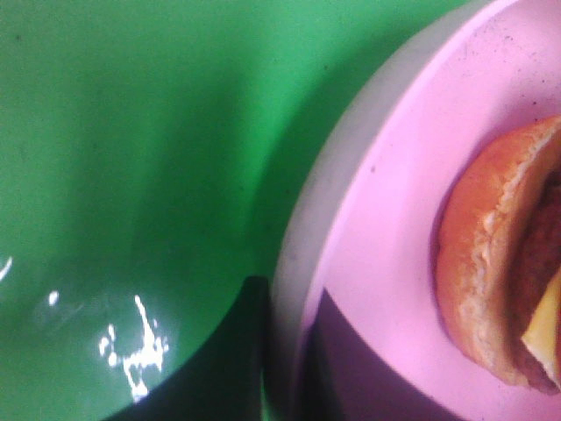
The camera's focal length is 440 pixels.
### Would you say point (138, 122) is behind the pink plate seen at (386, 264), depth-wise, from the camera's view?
no

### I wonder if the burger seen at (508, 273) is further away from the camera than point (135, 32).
yes

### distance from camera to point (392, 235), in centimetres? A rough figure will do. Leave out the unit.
14

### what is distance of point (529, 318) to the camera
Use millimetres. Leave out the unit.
137

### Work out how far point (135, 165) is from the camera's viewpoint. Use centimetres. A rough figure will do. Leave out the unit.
11

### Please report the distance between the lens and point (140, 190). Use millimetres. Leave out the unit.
116

